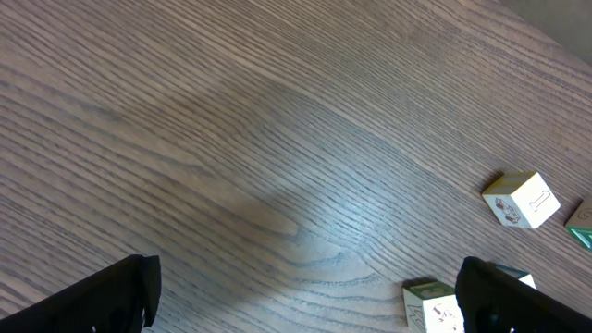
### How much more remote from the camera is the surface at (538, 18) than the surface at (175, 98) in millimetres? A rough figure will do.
Depth difference is 50 mm.

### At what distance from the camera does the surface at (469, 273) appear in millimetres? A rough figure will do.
Somewhere near 88 mm.

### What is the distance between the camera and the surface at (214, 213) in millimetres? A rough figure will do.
I'd estimate 211 mm.

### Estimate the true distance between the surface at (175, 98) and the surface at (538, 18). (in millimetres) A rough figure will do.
Close to 319 mm.

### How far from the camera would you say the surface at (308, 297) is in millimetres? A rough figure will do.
Roughly 215 mm from the viewpoint.

